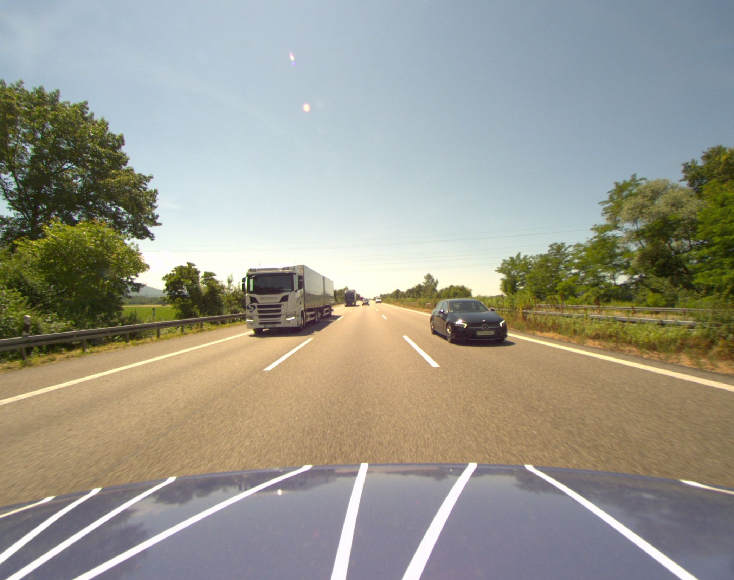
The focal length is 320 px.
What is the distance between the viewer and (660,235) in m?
35.0

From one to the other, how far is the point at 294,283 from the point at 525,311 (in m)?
11.6

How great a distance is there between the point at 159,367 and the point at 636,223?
155ft

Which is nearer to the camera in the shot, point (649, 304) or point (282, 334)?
point (282, 334)

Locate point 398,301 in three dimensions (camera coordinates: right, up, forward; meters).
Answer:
(7.48, -2.89, 76.79)

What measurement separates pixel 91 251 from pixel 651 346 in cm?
2100

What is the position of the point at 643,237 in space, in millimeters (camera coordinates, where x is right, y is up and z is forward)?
(30596, 5756, 36063)

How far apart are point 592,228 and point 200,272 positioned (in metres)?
50.2

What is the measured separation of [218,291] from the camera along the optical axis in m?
27.4

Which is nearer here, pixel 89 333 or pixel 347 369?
pixel 347 369

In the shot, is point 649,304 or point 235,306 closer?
point 235,306

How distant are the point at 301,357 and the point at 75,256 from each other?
13.7 meters

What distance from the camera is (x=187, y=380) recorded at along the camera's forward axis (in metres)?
6.92

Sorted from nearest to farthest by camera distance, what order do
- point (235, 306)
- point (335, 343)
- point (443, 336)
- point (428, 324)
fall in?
point (335, 343)
point (443, 336)
point (428, 324)
point (235, 306)

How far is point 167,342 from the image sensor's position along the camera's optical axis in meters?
14.2

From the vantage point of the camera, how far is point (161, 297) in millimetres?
22148

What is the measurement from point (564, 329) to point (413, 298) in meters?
46.7

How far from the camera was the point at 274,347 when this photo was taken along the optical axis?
37.9 ft

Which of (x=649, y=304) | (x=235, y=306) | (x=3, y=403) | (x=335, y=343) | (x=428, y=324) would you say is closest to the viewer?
(x=3, y=403)

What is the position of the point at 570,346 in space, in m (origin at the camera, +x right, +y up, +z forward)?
(6.26, -1.75, 9.86)

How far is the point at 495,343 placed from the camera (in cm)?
1083

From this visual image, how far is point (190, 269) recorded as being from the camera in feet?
78.6

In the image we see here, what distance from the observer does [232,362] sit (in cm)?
889
